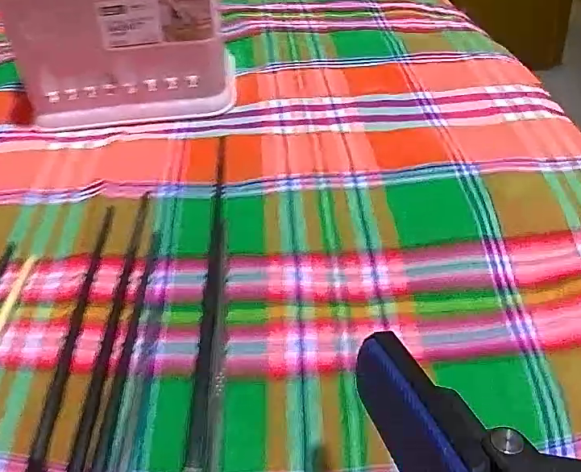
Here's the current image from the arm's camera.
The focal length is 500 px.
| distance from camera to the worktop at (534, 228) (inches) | 9.6 |
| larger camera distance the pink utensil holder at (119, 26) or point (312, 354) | pink utensil holder at (119, 26) |
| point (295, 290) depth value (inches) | 8.8 |
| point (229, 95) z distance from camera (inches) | 13.0 |
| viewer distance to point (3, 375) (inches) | 7.3 |
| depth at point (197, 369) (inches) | 7.7 |
